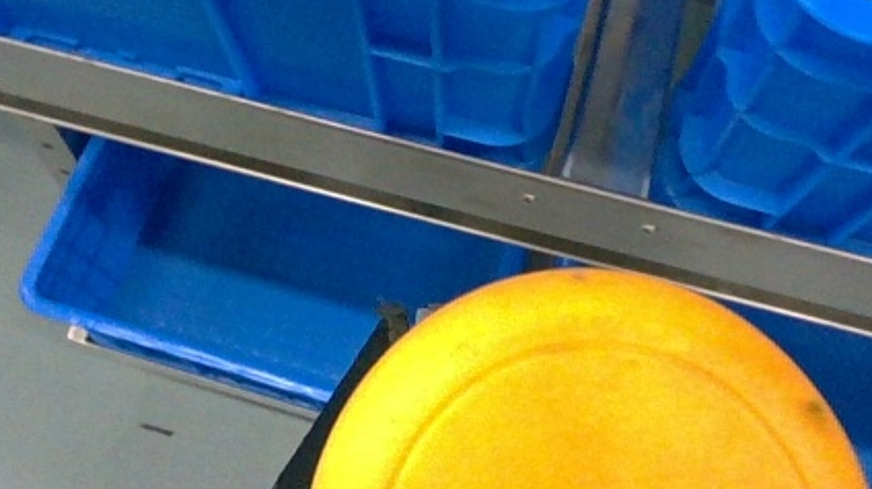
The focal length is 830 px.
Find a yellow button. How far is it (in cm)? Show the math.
Pixel: (585, 453)
Opposite edges: (323, 453), (852, 453)
Span in pixels = 852 − 323 = 529 px
Physical span ≈ 4.1 cm
Depth = focal length × physical span / span in pixels = 830 × 4.1 / 529 = 6.4 cm
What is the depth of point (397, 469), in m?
0.063
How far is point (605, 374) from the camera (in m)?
0.064
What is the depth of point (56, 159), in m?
0.831
